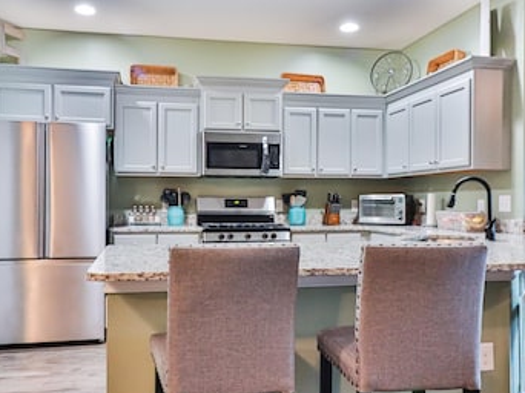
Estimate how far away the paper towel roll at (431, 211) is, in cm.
438.3
